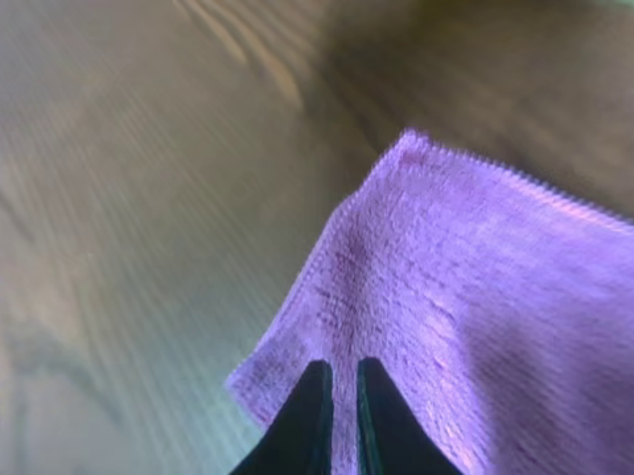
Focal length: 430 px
| estimated depth of point (275, 41) | 270 mm |
| point (235, 333) depth (from camera) | 211 mm |
| distant one of point (453, 246), point (160, 120) | point (160, 120) |
| depth reading for point (547, 218) | 171 mm |
| camera depth of point (514, 296) | 166 mm |
| camera depth of point (522, 127) | 192 mm |
